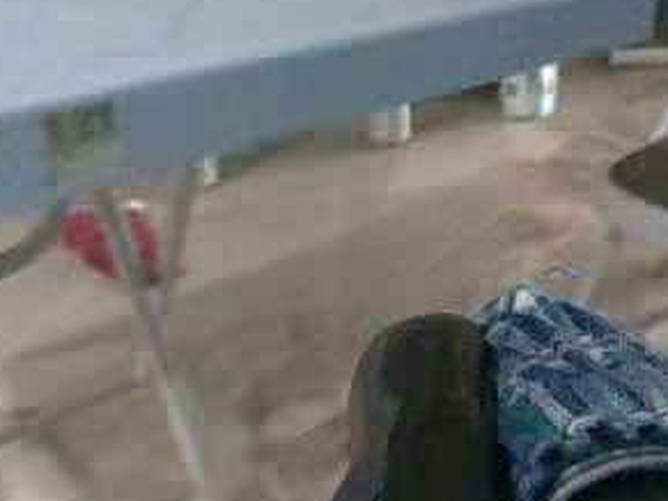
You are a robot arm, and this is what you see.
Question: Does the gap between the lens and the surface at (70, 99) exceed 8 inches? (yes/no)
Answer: Yes

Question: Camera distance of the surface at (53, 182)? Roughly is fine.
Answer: About 15 inches

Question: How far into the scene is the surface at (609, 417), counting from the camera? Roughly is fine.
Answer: About 3 inches

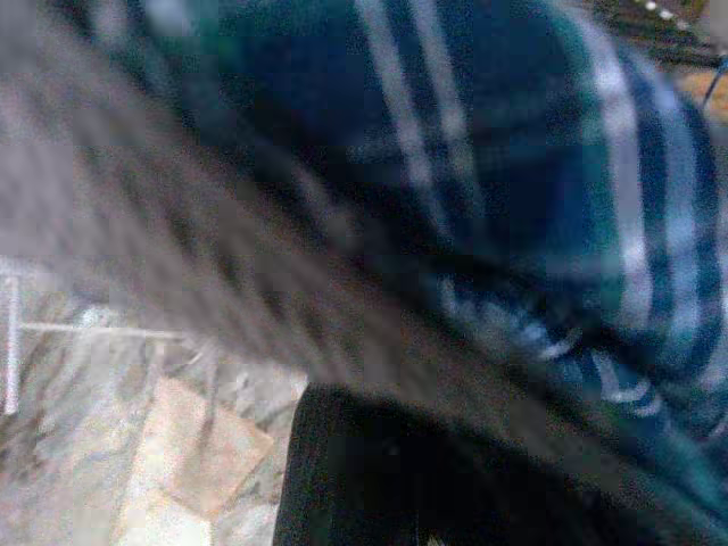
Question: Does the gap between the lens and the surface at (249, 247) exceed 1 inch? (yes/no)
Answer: Yes

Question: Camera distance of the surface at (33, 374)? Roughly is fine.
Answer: About 41 inches

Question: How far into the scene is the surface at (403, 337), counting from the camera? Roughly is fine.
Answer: About 3 inches

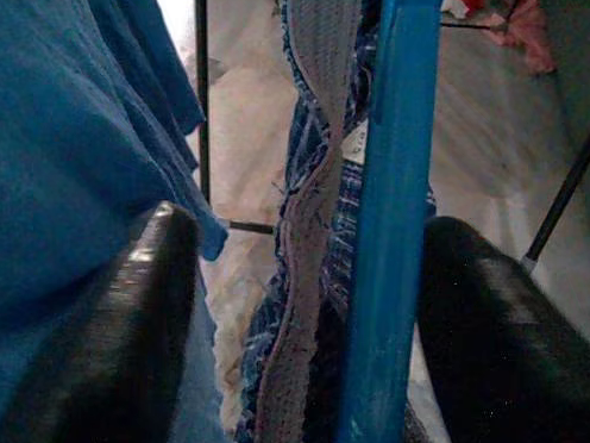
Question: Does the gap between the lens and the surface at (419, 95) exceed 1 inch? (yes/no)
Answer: Yes

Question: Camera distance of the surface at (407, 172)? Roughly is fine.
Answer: About 3 inches

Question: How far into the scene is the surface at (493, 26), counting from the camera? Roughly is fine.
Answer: About 45 inches

